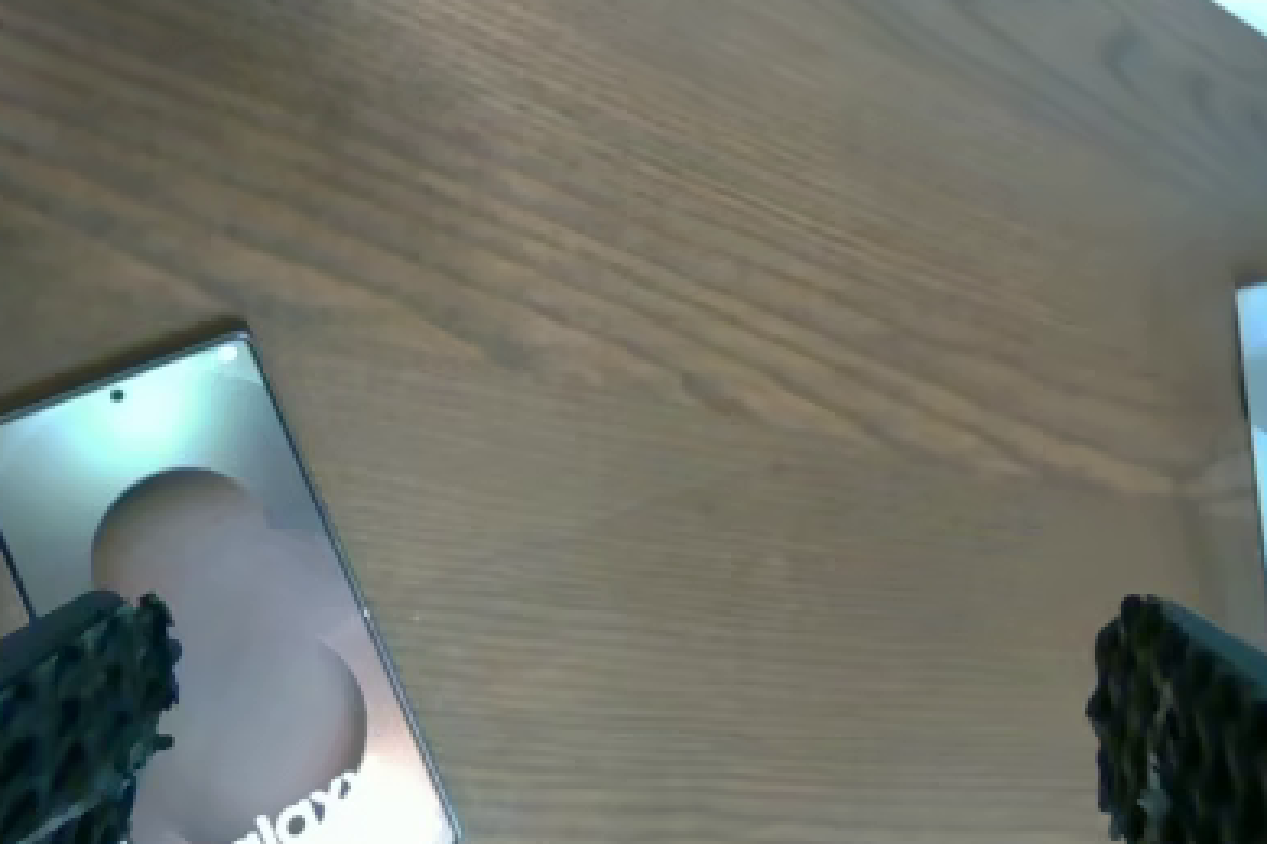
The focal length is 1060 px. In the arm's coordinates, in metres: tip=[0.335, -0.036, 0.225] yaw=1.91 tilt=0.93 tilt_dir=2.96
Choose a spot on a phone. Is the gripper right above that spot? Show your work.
Phone: at (141, 475)
Where the gripper would land: (139, 627)
Gap right in the picture ≈ -0.007 m
Gap up in the picture ≈ 0.038 m
Picture right, in the arm's axes = (cos(yaw), sin(yaw)) = (cos(1.91), sin(1.91)) = (-0.333, 0.943)
Picture up, in the arm's axes = (-sin(yaw), cos(yaw)) = (-0.943, -0.333)
Move = gap right × picture right + gap up × picture up = -0.007 × (-0.333, 0.943) + 0.038 × (-0.943, -0.333) = (-0.034, -0.019) m
Target = tip + move = (0.335, -0.036) + (-0.034, -0.019) = (0.301, -0.055) m
Distance to move = √((-0.034)² + (-0.019)²) = 0.039 m
Lined up (within 0.02 m)? 0.039 ≥ 0.02, so no
